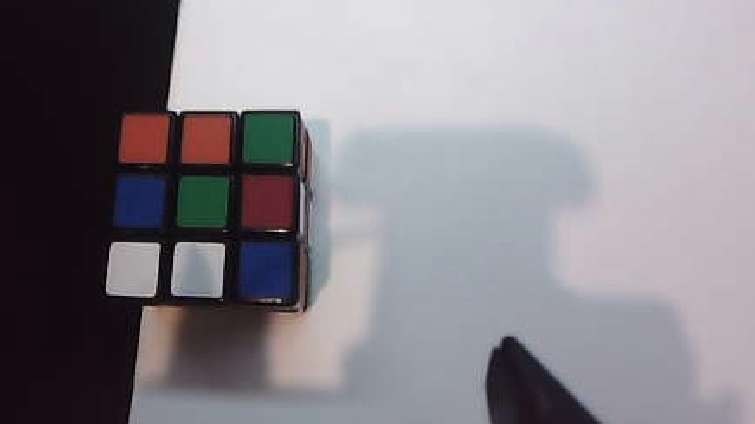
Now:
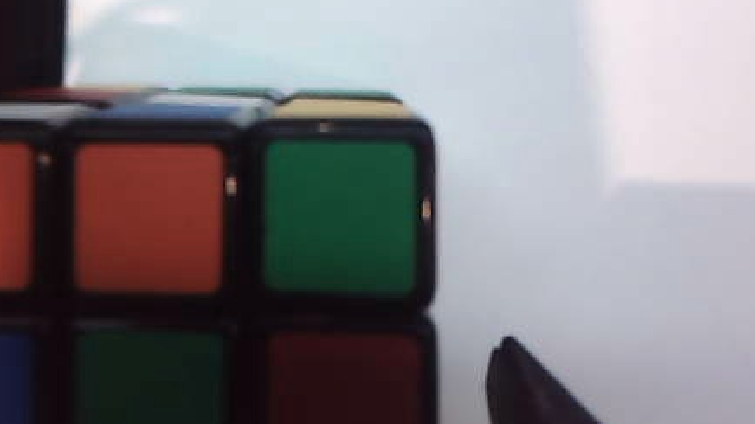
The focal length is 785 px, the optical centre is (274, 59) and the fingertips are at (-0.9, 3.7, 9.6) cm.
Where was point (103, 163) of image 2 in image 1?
[191, 121]
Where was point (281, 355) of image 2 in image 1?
[247, 184]
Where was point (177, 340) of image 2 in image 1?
[213, 179]
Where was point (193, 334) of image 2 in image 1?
[218, 177]
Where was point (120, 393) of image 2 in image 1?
[192, 198]
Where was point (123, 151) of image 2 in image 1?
[199, 117]
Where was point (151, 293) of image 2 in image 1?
[205, 163]
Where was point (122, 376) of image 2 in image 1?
[193, 192]
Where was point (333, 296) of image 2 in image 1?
[265, 164]
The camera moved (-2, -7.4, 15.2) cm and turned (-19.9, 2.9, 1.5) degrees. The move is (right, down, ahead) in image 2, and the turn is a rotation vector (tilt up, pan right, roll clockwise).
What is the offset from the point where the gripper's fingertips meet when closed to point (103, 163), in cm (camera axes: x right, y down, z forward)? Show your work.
Same point in image 1: (191, 121)
Lens distortion: small
Corrected for the turn = (191, 121) rotated by (19.9, -2.9, -1.5) degrees = (145, -155)
Shift in y = -155 - 163 = -318 px
Pixels from centre = -155 - 59 = -214 px
Depth = (focal length * move down - pixels from centre * move ahead) / shift = (785 * (-7.4) - (-214) * 15.2) / (-318) = (-5809 - (-3252.8)) / (-318) = -2556.2 / (-318) = 8.0 cm
Right of the camera = (x - centre x) * depth / focal length = (103 - 274) * 8.0 / 785 = -1.7 cm
Down from the camera = (y - centre y) * depth / focal length = (163 - 59) * 8.0 / 785 = 1.1 cm
Offset = (right, down, depth) - fingertips = (-1.7, 1.1, 8.0) - (-0.9, 3.7, 9.6) = (-0.8, -2.6, -1.6) cm
Is that point where the fingertips would close? no
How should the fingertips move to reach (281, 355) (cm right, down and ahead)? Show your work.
Same point in image 1: (247, 184)
Lens distortion: small
Corrected for the turn = (247, 184) rotated by (19.9, -2.9, -1.5) degrees = (206, -90)
Shift in y = -90 - 355 = -445 px
Pixels from centre = -90 - 59 = -149 px
Depth = (focal length * move down - pixels from centre * move ahead) / shift = (785 * (-7.4) - (-149) * 15.2) / (-445) = (-5809 - (-2264.8)) / (-445) = -3544.2 / (-445) = 8.0 cm
Right of the camera = (x - centre x) * depth / focal length = (281 - 274) * 8.0 / 785 = 0.1 cm
Down from the camera = (y - centre y) * depth / focal length = (355 - 59) * 8.0 / 785 = 3.0 cm
Offset = (right, down, depth) - fingertips = (0.1, 3.0, 8.0) - (-0.9, 3.7, 9.6) = (1.0, -0.7, -1.6) cm
Is that point where the fingertips would close? maybe
